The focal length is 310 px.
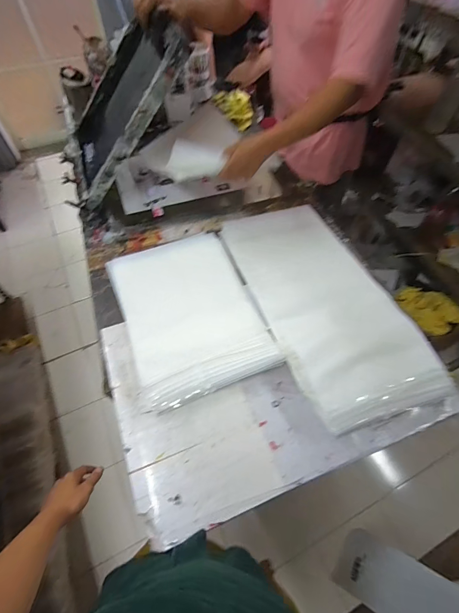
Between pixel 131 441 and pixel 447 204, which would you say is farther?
pixel 447 204

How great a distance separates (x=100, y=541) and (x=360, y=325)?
3.817ft

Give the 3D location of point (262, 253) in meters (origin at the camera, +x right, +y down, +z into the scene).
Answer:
(0.090, -0.146, 0.843)

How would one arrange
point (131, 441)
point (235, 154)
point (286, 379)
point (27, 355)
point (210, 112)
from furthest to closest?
1. point (27, 355)
2. point (210, 112)
3. point (235, 154)
4. point (286, 379)
5. point (131, 441)

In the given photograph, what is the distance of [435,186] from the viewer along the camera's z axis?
1.390m

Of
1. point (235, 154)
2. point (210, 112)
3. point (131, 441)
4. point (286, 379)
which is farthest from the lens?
point (210, 112)

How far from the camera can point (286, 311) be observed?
0.728 metres

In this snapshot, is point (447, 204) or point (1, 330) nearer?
point (447, 204)

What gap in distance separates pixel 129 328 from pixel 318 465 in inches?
19.57

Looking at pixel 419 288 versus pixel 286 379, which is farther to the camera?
pixel 419 288

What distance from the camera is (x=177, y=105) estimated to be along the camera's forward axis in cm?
114.5

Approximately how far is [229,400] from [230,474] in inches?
5.26

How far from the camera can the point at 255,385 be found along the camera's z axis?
65.8cm

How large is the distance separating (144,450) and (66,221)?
170.7cm

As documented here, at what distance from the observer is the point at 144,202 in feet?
3.173

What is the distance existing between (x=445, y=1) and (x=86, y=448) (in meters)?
2.234

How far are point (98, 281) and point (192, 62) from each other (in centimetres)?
104.6

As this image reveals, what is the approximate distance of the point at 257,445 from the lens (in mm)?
598

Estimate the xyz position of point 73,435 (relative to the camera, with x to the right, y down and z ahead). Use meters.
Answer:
(-0.681, 0.562, 1.345)

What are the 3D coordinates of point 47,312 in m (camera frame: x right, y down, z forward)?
(-0.960, 0.031, 1.623)

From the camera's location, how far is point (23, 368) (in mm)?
1392

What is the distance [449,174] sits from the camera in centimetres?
121.5

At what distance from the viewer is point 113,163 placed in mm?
817
